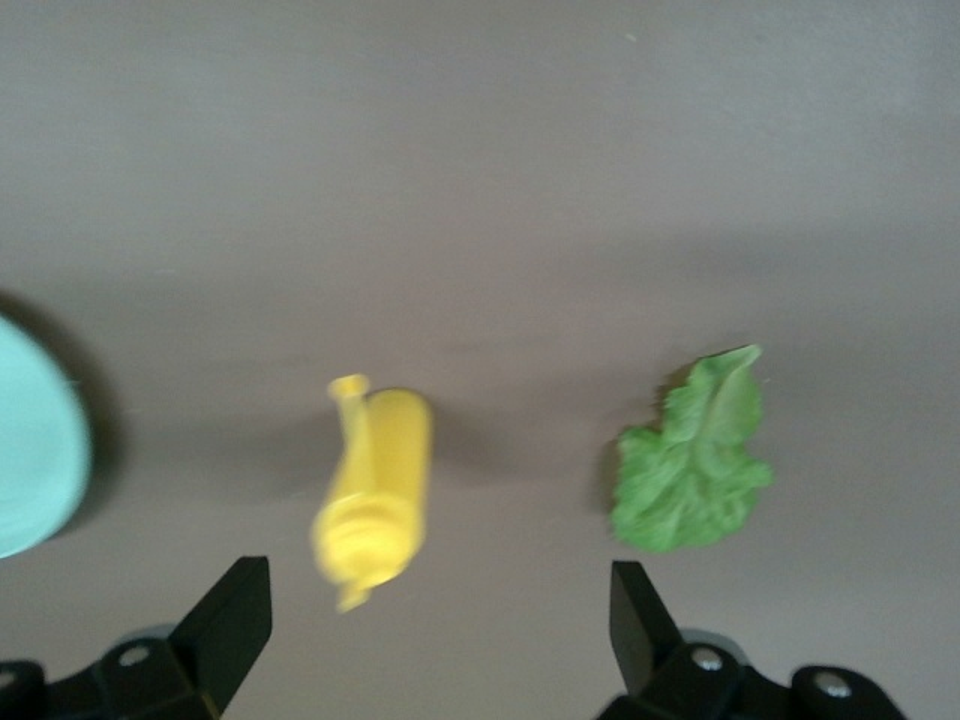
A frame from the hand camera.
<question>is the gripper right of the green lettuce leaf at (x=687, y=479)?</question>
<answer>no</answer>
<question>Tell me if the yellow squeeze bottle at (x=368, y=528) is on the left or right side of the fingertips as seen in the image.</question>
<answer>left</answer>
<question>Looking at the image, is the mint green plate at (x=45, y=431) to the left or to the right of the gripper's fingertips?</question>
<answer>left</answer>
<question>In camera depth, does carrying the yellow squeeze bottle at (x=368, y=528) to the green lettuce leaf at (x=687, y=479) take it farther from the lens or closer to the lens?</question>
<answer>farther</answer>
